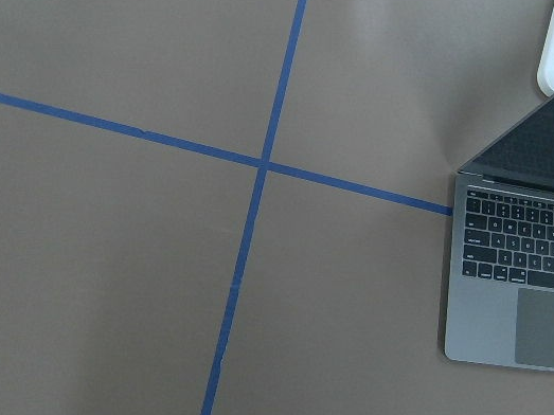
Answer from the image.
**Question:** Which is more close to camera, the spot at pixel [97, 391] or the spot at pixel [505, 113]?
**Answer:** Pretty sure it's the spot at pixel [97, 391].

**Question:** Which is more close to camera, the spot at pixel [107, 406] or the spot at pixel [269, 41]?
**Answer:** Pretty sure it's the spot at pixel [107, 406].

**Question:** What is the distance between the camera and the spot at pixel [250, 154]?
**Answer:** About 21.5 in.

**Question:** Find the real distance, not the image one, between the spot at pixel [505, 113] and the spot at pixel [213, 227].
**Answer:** About 15.1 in, straight-line.

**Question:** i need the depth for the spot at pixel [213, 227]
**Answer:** Somewhere near 20.8 in.

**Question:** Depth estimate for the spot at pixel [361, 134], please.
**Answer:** Maybe 22.4 in.

